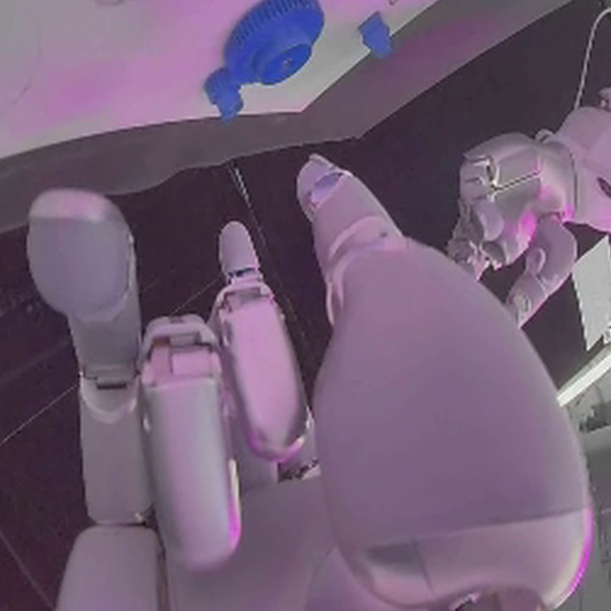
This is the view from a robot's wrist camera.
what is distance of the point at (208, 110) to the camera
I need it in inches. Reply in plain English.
As far as I can tell, the point at (208, 110) is 8.5 inches from the camera.
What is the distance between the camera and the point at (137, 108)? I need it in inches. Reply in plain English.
From the viewpoint of this photo, the point at (137, 108) is 6.3 inches away.
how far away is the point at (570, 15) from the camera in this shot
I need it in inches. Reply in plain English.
The depth at the point at (570, 15) is 16.2 inches.
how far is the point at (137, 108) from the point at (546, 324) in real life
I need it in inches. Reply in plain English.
A string stretched from the point at (546, 324) to the point at (137, 108) would measure 49.4 inches.
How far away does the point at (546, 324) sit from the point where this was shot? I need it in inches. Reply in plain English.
From the viewpoint of this photo, the point at (546, 324) is 38.1 inches away.
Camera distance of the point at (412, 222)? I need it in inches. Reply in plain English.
The point at (412, 222) is at a depth of 35.4 inches.
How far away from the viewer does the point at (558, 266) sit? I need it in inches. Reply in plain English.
The point at (558, 266) is at a depth of 7.7 inches.
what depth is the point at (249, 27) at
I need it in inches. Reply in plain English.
The distance from the camera to the point at (249, 27) is 5.5 inches.
